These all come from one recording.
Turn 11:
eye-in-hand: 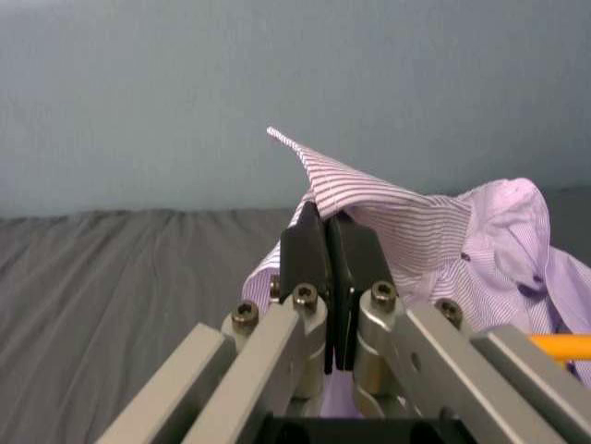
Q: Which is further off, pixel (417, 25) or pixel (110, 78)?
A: pixel (110, 78)
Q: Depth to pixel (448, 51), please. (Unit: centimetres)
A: 45.1 centimeters
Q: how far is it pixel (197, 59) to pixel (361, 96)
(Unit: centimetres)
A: 27.9 centimeters
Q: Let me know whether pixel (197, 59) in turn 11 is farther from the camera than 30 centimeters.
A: yes
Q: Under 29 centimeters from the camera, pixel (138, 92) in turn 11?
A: no
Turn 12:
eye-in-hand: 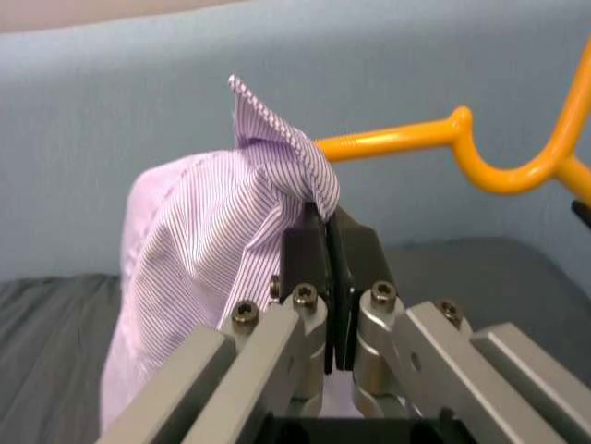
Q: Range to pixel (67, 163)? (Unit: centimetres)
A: 58.4 centimeters
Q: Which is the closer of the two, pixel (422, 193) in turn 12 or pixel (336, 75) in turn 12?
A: pixel (336, 75) in turn 12
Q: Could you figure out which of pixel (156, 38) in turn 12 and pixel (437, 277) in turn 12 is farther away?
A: pixel (437, 277) in turn 12
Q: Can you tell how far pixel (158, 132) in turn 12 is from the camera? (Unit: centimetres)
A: 56.3 centimeters
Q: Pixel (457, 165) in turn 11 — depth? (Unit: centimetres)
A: 55.2 centimeters
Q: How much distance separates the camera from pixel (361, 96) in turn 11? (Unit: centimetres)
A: 50.4 centimeters
